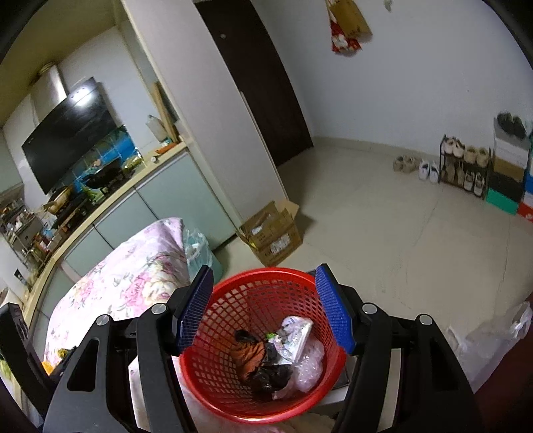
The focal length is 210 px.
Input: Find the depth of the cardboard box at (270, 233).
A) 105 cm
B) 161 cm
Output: A
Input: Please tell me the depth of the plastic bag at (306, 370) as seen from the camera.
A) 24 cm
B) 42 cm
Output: A
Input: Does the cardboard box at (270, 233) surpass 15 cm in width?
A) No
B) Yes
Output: B
